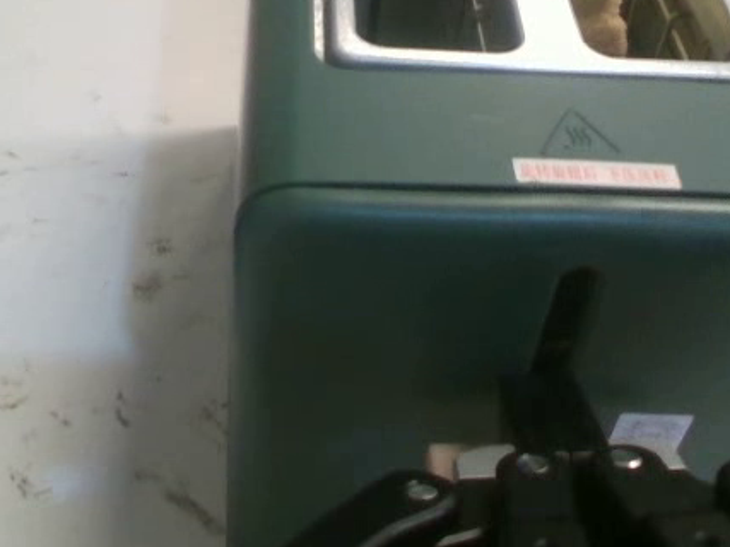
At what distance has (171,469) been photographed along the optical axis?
31.6cm

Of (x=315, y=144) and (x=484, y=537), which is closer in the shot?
(x=484, y=537)

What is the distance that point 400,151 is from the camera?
18.3 centimetres

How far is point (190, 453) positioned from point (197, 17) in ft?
0.781

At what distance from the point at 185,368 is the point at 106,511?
56mm

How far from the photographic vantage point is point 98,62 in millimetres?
450

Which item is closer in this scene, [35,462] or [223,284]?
[35,462]

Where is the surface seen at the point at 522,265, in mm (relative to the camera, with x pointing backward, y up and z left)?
(-183, 1, -28)

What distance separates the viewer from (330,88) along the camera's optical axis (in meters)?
0.193

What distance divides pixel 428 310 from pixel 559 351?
0.030m

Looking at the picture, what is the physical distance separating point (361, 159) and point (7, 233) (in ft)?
0.773

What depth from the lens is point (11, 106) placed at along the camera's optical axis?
0.425m

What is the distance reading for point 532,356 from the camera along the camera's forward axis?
20.1 centimetres

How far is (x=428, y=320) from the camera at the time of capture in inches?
7.55

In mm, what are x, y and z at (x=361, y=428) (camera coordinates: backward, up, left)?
(-218, -33, 1)

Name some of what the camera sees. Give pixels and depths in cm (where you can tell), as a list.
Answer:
- knob (465, 458)
- warning sticker (599, 171): 18.4 cm

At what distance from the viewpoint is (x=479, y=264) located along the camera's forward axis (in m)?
0.182

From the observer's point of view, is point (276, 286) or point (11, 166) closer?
point (276, 286)
